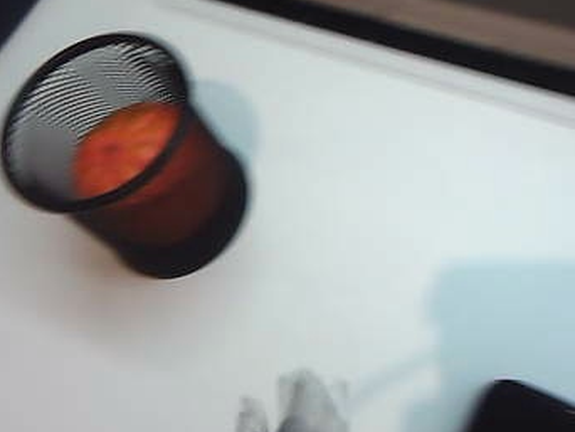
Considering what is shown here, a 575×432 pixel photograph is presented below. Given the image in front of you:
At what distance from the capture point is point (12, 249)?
0.470m

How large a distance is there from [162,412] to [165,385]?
0.043 feet

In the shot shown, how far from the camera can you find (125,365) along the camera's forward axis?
0.415 m

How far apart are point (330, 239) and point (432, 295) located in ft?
0.206

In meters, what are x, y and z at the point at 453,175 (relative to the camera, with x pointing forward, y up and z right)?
(0.398, 0.021, 0.087)

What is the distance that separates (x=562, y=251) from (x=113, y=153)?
8.71 inches

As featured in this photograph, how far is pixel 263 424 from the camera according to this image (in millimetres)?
379

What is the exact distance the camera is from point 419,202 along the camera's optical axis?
39.8 cm

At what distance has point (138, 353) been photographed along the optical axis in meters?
0.416

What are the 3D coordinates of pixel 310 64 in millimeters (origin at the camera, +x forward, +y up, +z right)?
(453, 91, 13)

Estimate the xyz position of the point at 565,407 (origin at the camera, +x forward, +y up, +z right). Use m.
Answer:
(0.329, -0.082, 0.119)

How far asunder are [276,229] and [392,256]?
0.219 feet

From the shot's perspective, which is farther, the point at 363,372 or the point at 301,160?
the point at 301,160

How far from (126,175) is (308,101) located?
0.421ft

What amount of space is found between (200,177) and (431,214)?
0.119 m

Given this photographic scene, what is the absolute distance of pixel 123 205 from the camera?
0.354 metres

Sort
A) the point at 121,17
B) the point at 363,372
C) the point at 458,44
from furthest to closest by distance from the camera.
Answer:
the point at 121,17 > the point at 458,44 > the point at 363,372

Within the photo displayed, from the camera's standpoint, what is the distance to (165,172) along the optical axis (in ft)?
1.157

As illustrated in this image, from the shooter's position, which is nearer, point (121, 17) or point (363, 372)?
point (363, 372)

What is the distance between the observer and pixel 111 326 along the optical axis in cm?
42.8

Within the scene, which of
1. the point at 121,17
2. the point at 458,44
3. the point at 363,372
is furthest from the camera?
the point at 121,17

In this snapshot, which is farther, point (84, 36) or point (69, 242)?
point (84, 36)

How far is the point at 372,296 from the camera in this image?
38.7cm
